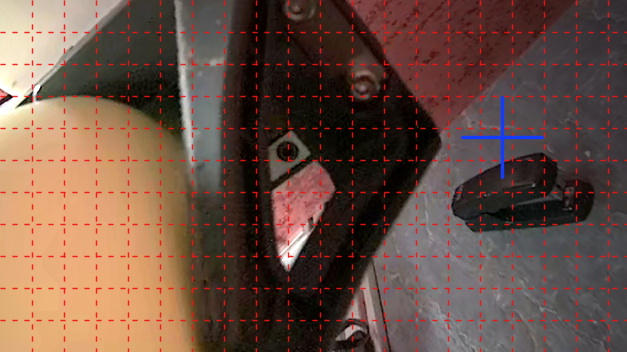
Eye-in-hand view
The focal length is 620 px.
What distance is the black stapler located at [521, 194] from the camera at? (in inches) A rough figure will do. 18 in
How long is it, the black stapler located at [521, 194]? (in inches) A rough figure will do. 4 in
